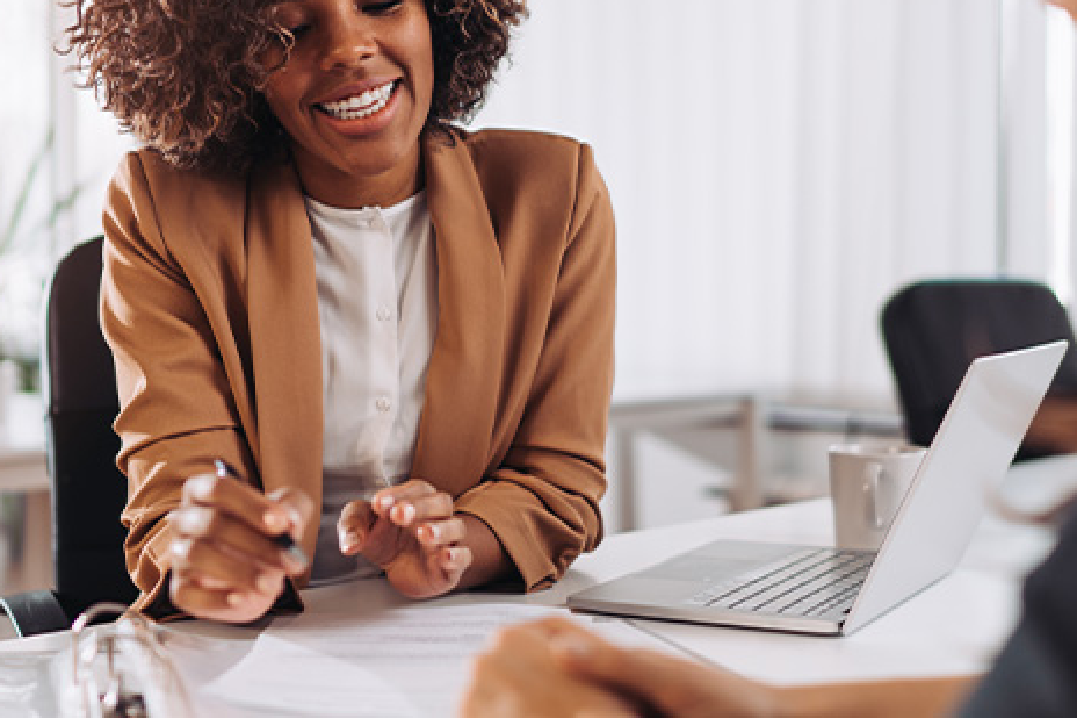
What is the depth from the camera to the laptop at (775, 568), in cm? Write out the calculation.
Opposite edges: (596, 612), (1066, 342)
Actual size across the line of sight ~ 42.4 cm
Size in the image = sqrt((1066 - 596)**2 + (612 - 342)**2) = 542 px
Focal length ~ 1440 px
Distance from the camera = focal length * actual size / size in the image = 1440 * 42.4 / 542 = 112.6 cm
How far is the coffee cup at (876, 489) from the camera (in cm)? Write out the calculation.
Opposite edges: (875, 442), (875, 550)
Actual size across the line of sight ~ 10.2 cm
Size in the image = 550 - 442 = 108 px
Distance from the camera = focal length * actual size / size in the image = 1440 * 10.2 / 108 = 136.0 cm
